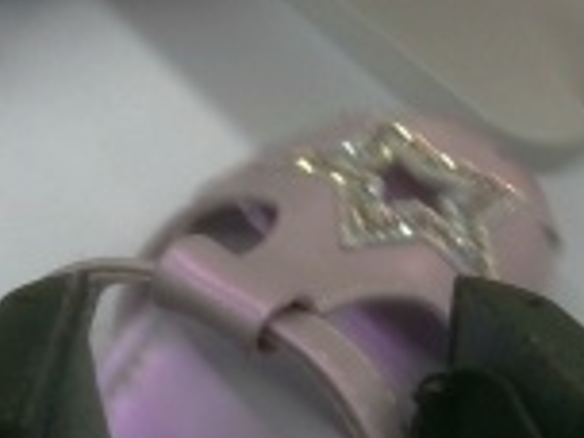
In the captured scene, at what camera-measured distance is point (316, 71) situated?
24.1 cm

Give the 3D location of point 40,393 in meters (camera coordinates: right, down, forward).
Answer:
(-0.023, 0.016, 0.073)

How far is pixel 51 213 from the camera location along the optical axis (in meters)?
0.19

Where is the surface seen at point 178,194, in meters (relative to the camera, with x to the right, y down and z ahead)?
(-0.028, -0.006, 0.201)

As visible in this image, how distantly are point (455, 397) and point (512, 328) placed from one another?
1.2cm

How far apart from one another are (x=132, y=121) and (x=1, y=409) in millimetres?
151

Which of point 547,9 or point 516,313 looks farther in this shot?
point 547,9

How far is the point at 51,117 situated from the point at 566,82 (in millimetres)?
143

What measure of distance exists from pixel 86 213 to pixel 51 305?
103mm

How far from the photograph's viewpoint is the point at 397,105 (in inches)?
9.41

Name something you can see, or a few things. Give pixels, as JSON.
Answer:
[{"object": "upright sandal", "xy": [282, 397]}]

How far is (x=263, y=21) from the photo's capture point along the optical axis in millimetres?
249

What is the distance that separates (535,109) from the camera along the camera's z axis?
9.34 inches

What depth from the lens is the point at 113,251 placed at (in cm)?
18.6

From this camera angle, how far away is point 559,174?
0.24m

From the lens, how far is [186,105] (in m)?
0.22
